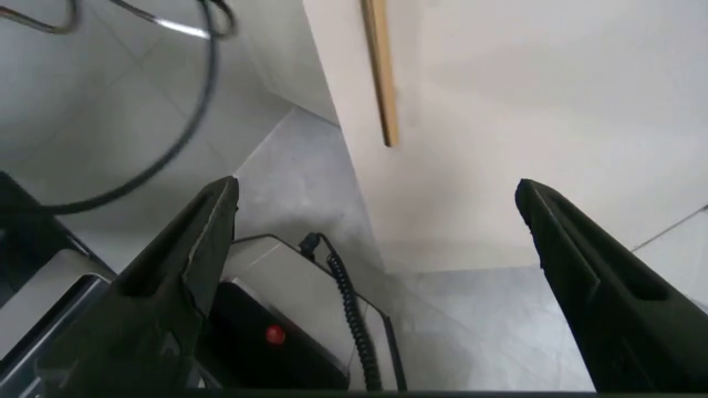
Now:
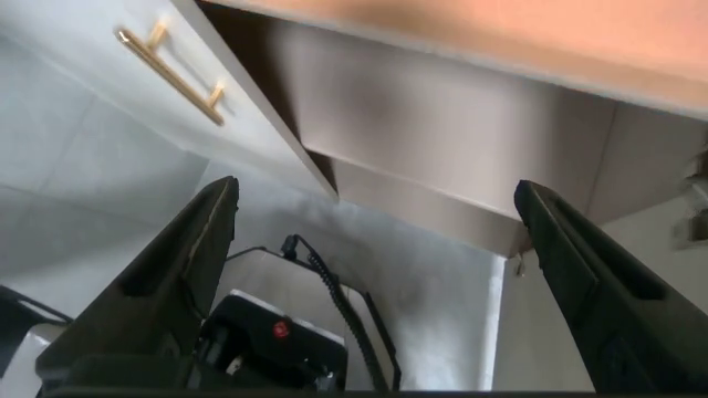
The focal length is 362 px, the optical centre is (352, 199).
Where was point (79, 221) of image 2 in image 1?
[148, 118]
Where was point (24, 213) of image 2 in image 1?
[107, 83]
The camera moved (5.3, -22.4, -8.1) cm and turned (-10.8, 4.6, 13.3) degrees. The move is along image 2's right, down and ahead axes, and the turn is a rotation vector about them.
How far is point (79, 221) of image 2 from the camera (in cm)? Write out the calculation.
Same point in image 1: (148, 118)
Lens distortion: small
With the camera's turn undone = (148, 118) rotated by (10.8, -4.6, -13.3) degrees = (73, 96)
Parallax in y = 96 - 221 = -125 px
Pixels from centre = 96 - 199 = -103 px
Depth = (focal length * move down - pixels from centre * move ahead) / parallax = (362 * (-22.4) - (-103) * (-8.1)) / (-125) = (-8108.8 - 834.3) / (-125) = -8943.1 / (-125) = 71.5 cm
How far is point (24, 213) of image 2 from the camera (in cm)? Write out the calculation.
Same point in image 1: (107, 83)
Lens distortion: small
With the camera's turn undone = (107, 83) rotated by (10.8, -4.6, -13.3) degrees = (11, 66)
Parallax in y = 66 - 213 = -147 px
Pixels from centre = 66 - 199 = -133 px
Depth = (focal length * move down - pixels from centre * move ahead) / parallax = (362 * (-22.4) - (-133) * (-8.1)) / (-147) = (-8108.8 - 1077.3) / (-147) = -9186.1 / (-147) = 62.5 cm
